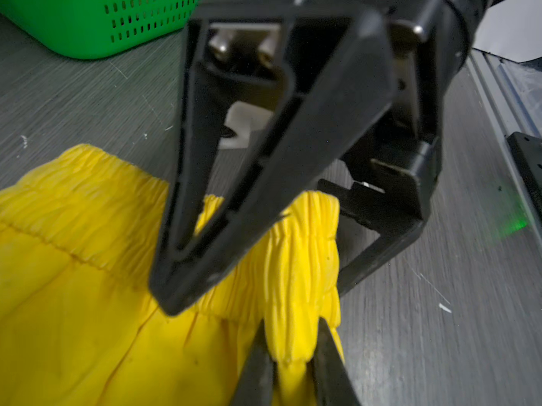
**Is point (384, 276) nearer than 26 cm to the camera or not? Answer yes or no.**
Yes

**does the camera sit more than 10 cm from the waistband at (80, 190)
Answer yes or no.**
Yes

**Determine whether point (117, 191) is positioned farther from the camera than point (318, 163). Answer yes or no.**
Yes

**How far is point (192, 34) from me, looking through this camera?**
8.2 cm

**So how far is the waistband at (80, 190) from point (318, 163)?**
13.1 cm

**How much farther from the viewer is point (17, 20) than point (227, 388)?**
8.9 cm

